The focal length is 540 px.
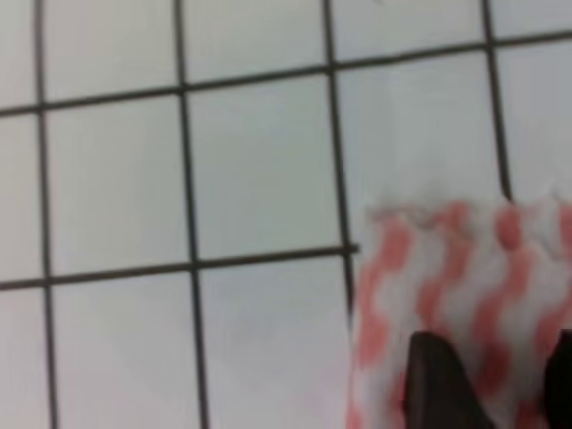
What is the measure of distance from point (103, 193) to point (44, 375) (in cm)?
5.0

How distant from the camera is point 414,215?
13.6 centimetres

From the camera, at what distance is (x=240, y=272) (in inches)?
5.48

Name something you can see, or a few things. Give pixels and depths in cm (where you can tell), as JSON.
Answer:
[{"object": "towel", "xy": [465, 269]}, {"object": "table", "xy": [251, 179], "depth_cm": 14.1}]

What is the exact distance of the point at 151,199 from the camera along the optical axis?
0.469 ft

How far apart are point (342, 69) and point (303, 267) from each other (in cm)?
5.2

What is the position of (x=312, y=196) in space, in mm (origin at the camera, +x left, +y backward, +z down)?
(-9, -138, -9)

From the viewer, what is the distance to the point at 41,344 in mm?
143

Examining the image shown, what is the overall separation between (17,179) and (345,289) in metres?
0.092

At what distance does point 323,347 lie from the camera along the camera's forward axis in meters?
0.135

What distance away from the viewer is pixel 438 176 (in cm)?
13.6

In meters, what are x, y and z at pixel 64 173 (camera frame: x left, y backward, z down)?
(0.056, -0.145, -0.015)

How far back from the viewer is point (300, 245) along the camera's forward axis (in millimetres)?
137

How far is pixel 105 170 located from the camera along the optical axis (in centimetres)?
14.4

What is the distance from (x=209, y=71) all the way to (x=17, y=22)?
5.5 cm
